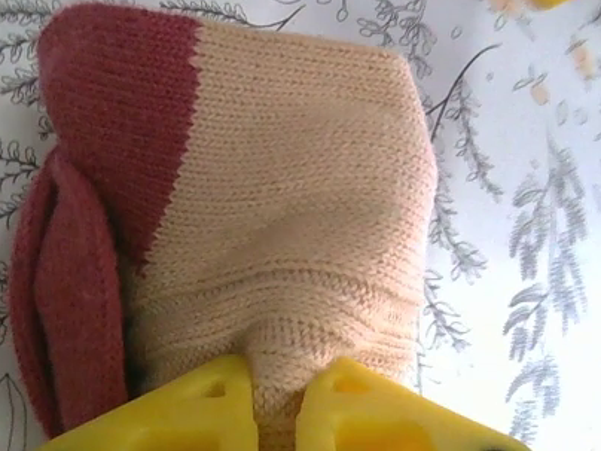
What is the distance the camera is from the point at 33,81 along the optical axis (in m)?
0.12

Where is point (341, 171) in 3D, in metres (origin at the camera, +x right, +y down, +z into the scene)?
(0.006, -0.008, 0.090)

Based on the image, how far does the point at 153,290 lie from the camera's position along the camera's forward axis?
9.3 centimetres

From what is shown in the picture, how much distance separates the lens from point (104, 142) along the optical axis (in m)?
0.09

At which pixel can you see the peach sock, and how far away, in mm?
(272, 194), 90 mm

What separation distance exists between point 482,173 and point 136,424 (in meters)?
0.15

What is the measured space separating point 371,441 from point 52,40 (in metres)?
0.08

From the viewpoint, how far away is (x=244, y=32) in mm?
91

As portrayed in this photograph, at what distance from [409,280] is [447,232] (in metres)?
0.09

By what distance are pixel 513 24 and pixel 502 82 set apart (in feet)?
0.10

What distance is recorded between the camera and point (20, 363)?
106mm

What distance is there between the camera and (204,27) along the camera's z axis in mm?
90

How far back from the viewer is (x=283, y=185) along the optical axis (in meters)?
0.09

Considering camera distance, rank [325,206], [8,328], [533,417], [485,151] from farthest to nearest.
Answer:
[485,151] → [533,417] → [8,328] → [325,206]

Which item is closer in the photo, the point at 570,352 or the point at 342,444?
the point at 342,444

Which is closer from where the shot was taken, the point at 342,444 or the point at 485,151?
the point at 342,444

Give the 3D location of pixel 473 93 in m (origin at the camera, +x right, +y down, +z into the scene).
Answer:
(0.059, -0.046, 0.200)

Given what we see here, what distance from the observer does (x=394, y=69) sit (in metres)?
0.10
